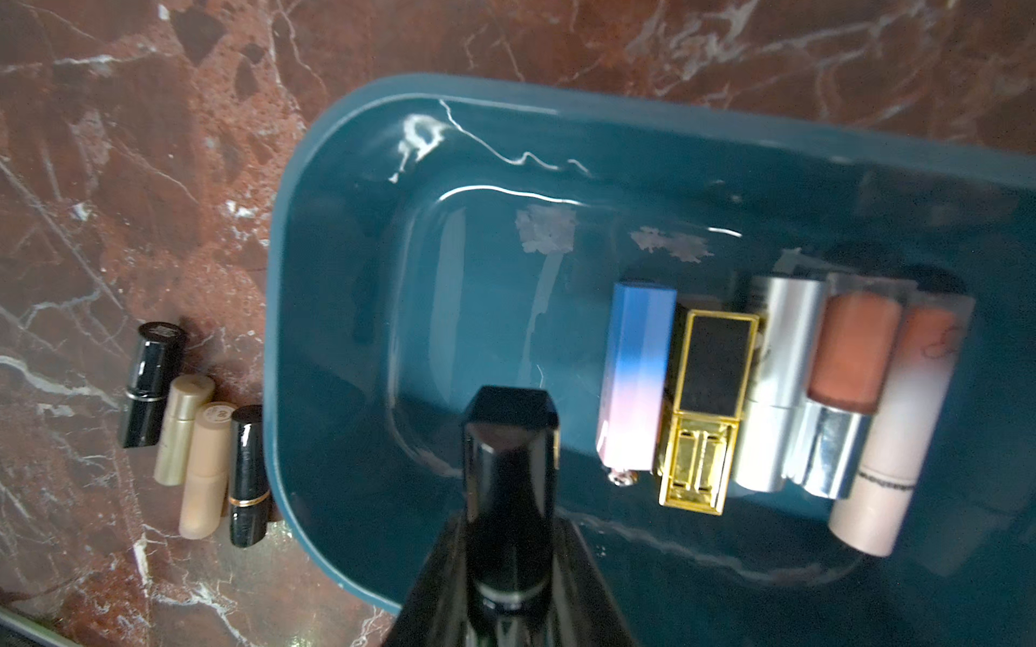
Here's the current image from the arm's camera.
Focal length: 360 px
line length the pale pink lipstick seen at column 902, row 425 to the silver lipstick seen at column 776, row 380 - 4 cm
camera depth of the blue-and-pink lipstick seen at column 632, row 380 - 14 cm
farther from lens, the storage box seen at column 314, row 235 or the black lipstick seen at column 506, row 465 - the storage box
